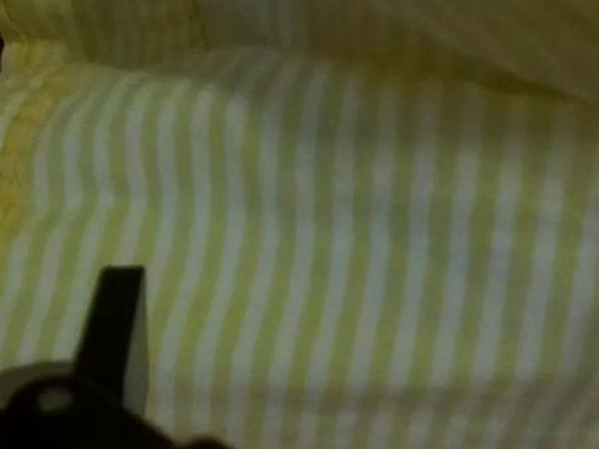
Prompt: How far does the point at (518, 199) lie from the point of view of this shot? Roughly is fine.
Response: 20 centimetres.

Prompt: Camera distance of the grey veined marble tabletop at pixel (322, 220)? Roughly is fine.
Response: Not in this picture.

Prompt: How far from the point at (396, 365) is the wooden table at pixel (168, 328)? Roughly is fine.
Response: Wooden table not found.

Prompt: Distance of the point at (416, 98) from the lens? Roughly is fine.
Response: 20 centimetres.

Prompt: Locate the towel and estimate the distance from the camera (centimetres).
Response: (331, 211), 21 centimetres

